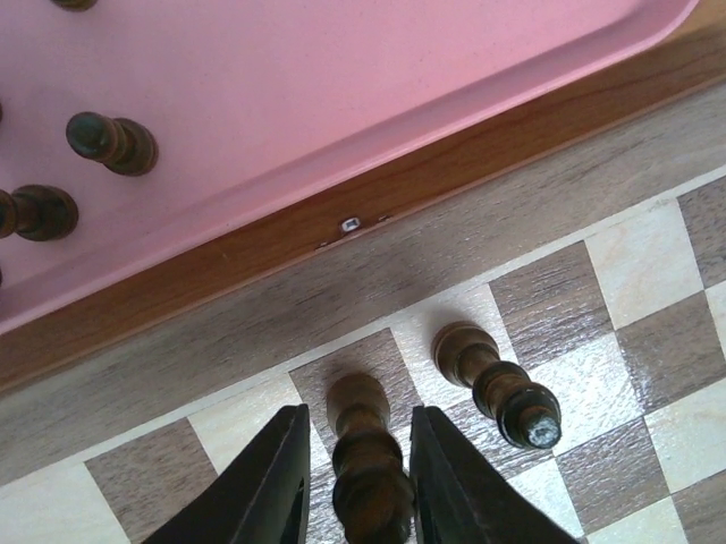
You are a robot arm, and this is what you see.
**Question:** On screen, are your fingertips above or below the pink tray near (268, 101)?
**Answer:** The fingertips appear below the pink tray near (268, 101) in the picture.

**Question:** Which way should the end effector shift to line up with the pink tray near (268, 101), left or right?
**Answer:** I'd say left.

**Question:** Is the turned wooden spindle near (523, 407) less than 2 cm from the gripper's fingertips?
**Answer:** no

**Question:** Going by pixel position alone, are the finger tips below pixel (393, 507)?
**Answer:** No.

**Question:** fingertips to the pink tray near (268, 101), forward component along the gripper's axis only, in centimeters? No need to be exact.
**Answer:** That'd be 7 cm.

